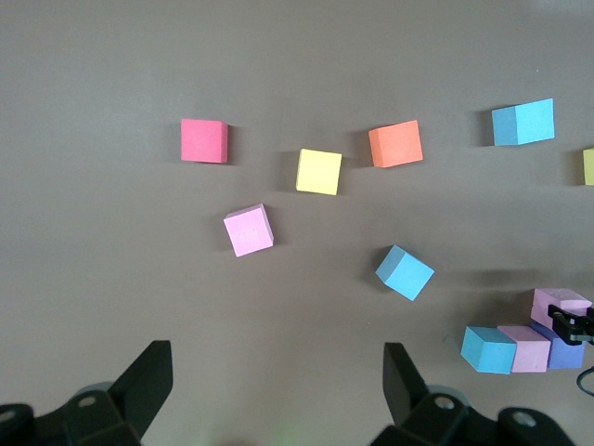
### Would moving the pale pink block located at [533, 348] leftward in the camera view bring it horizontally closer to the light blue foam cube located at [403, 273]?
yes

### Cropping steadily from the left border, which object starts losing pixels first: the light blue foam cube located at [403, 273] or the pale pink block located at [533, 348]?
the light blue foam cube

